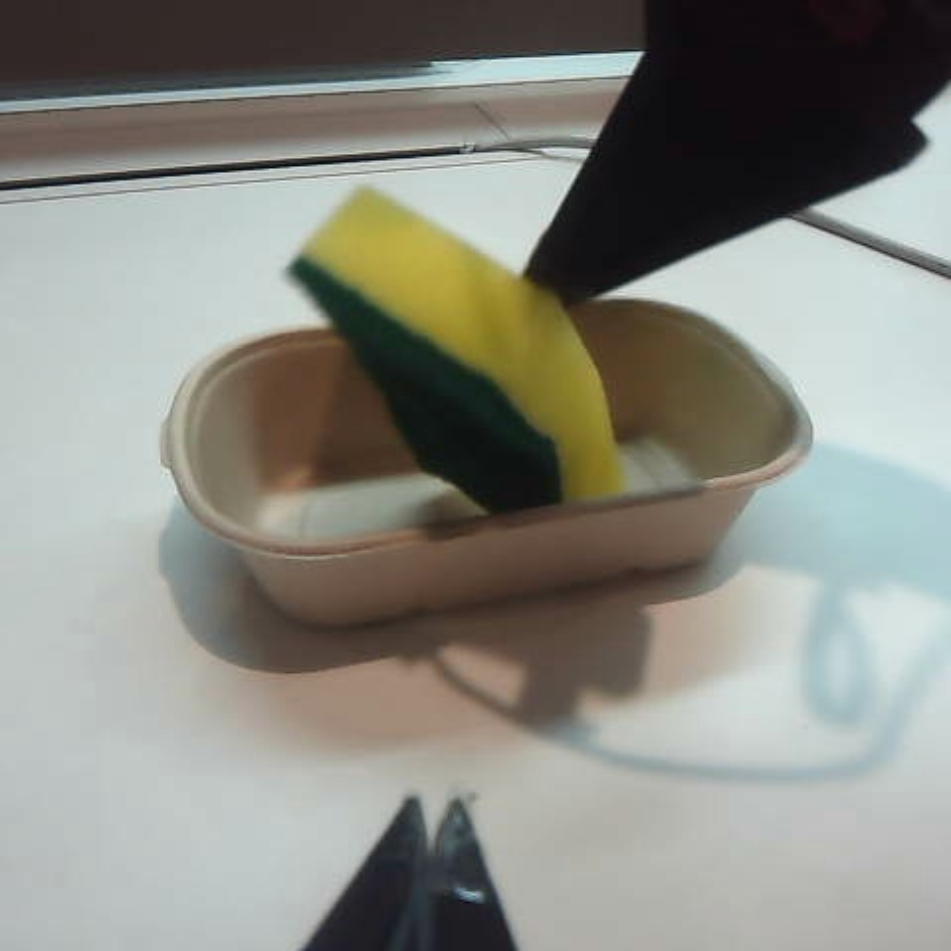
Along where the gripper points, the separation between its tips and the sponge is 129 mm.
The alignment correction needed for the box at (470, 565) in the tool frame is 7 mm to the left and 61 mm down.
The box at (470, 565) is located 151 mm from the end effector's fingertips.
